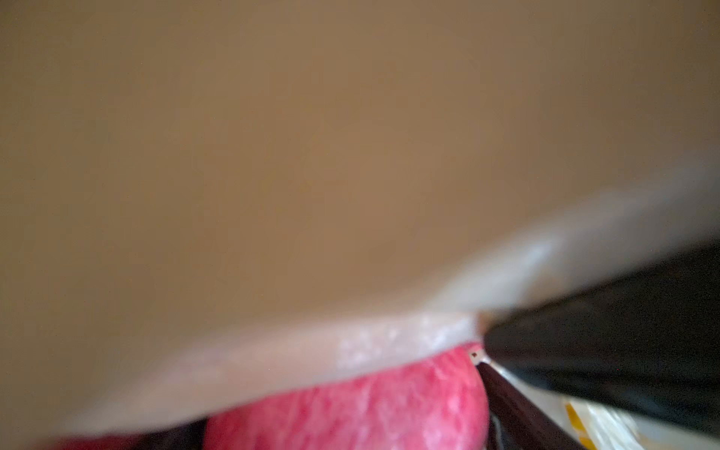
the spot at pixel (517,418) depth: 0.069 m
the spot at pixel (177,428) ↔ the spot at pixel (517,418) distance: 0.091 m
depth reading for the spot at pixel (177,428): 0.066 m
